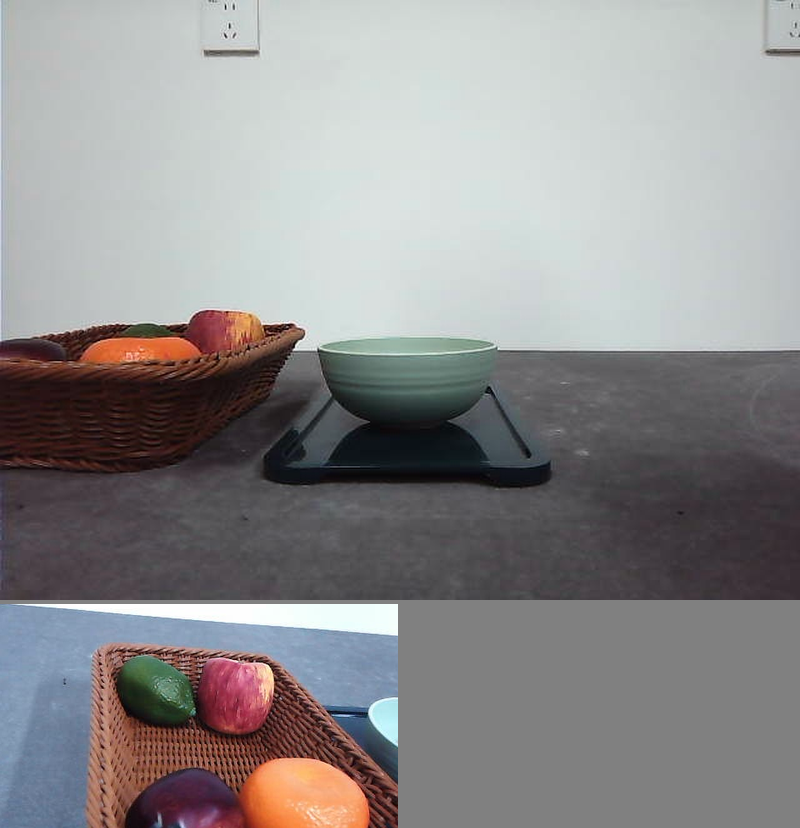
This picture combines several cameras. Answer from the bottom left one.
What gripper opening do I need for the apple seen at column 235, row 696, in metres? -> roughly 0.068 metres
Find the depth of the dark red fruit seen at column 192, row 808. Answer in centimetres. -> Its depth is about 20.2 centimetres.
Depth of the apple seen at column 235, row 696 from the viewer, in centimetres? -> Approximately 33.5 centimetres.
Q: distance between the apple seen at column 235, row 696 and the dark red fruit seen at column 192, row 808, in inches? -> Just about 6.3 inches.
